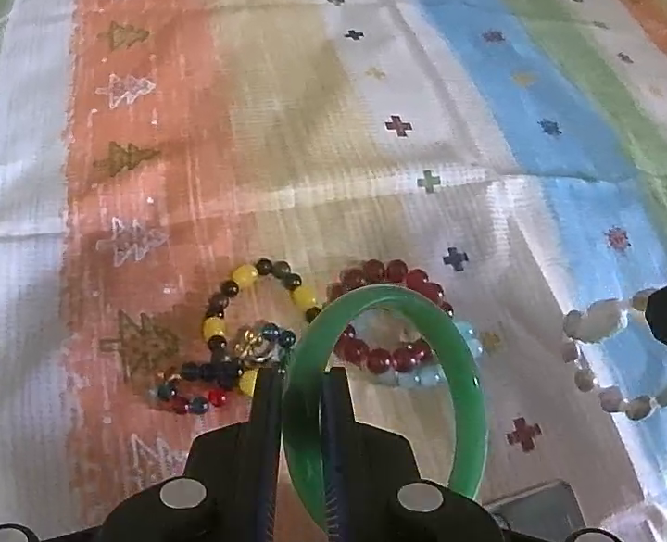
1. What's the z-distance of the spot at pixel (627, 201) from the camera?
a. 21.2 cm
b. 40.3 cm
b.
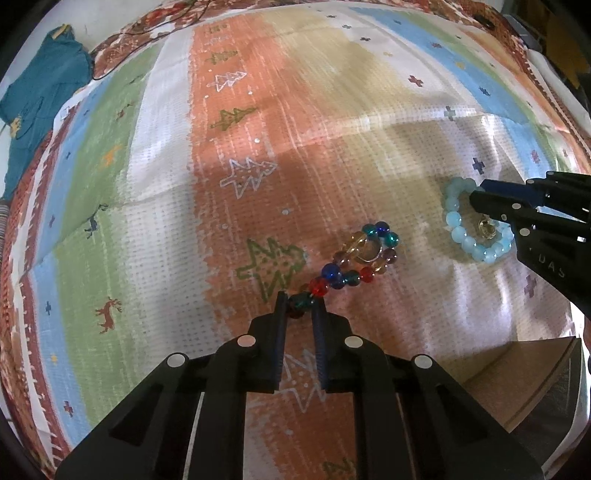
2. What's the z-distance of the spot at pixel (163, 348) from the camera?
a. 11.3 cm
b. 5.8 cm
a.
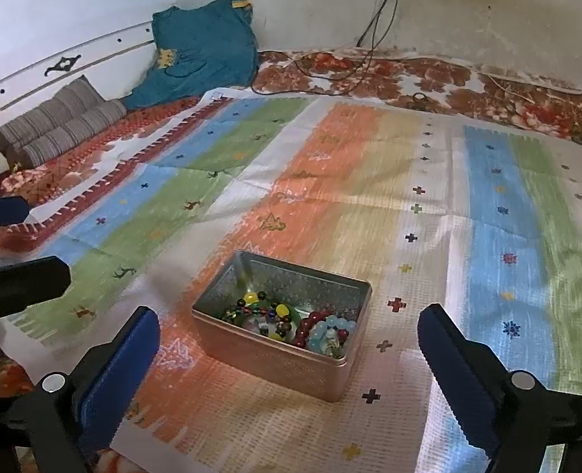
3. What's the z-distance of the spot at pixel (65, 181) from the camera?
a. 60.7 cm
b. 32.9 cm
a.
